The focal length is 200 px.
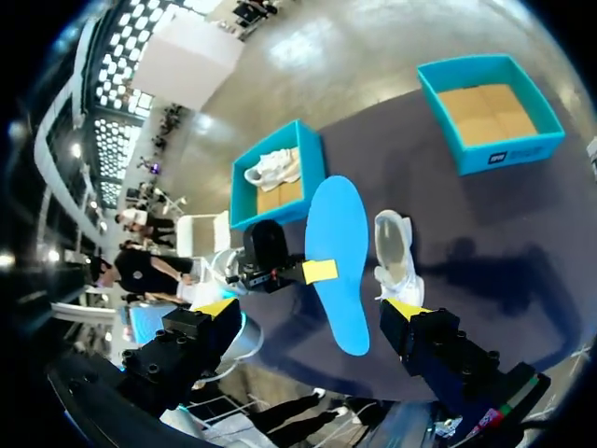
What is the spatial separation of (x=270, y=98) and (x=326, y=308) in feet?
9.61

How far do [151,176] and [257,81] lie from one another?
17.223 ft

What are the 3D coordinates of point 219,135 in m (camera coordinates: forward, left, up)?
(3.152, 1.754, 1.786)

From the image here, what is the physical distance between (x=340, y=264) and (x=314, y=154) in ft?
1.61

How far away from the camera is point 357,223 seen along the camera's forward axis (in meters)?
0.22

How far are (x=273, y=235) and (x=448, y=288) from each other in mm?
439

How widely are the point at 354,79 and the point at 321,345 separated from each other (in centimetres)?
218.9

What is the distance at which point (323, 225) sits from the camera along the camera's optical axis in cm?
24.9

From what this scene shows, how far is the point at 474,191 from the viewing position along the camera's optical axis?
1.231 feet

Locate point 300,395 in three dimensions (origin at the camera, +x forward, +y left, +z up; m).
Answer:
(1.435, 0.107, -1.645)

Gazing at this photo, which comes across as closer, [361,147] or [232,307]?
[232,307]

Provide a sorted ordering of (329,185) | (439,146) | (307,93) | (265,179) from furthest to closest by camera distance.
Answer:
(307,93) > (265,179) > (439,146) > (329,185)

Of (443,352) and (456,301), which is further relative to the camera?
(456,301)

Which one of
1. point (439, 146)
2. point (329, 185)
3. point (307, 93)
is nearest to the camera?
point (329, 185)

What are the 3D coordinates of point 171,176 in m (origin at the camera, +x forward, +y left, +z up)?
(4.994, 4.527, 1.695)

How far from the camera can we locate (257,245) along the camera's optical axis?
0.29 metres

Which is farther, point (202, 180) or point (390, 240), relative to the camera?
point (202, 180)

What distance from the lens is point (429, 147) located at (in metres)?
0.46

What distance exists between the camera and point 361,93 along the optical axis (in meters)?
1.49

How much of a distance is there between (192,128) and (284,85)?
4.19m

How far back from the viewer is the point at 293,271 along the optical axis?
25.1 cm

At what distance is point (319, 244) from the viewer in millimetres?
252

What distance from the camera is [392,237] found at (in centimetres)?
43.4
